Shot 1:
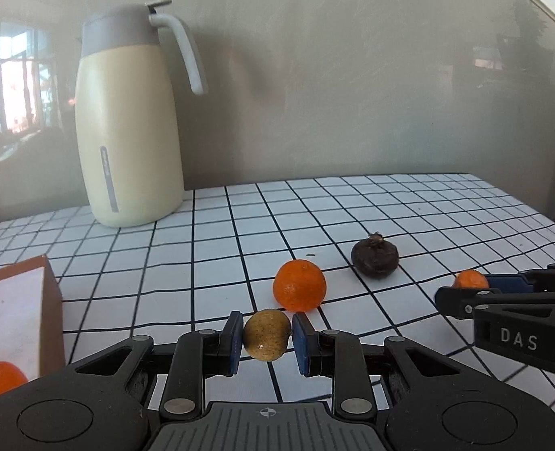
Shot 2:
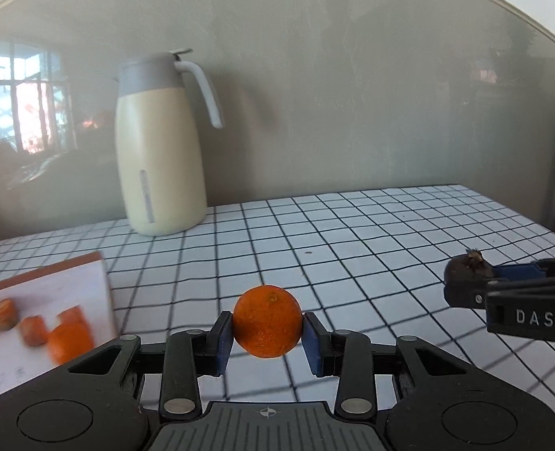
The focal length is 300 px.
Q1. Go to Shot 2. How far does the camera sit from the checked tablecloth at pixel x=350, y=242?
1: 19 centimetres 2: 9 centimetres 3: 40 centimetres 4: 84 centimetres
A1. 3

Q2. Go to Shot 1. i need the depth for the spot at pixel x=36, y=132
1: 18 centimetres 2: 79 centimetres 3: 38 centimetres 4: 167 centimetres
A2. 3

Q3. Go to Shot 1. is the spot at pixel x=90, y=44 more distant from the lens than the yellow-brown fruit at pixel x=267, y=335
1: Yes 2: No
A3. 1

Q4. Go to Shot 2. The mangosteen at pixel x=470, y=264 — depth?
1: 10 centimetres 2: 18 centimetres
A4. 2

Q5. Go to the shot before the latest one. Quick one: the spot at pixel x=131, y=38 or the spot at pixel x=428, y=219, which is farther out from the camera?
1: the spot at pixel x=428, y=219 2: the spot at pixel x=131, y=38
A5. 1

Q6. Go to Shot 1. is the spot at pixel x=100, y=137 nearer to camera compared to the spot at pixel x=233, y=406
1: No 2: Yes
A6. 1

